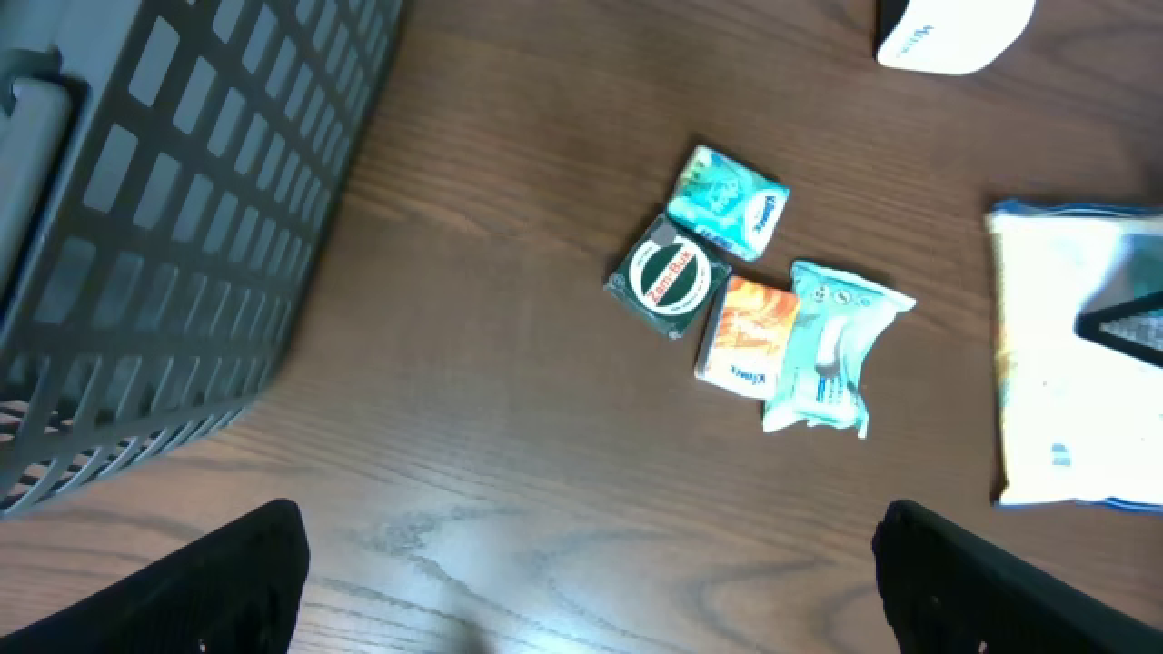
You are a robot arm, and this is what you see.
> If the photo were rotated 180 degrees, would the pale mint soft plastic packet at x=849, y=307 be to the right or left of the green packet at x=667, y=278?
left
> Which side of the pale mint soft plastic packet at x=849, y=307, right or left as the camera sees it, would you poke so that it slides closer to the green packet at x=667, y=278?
right
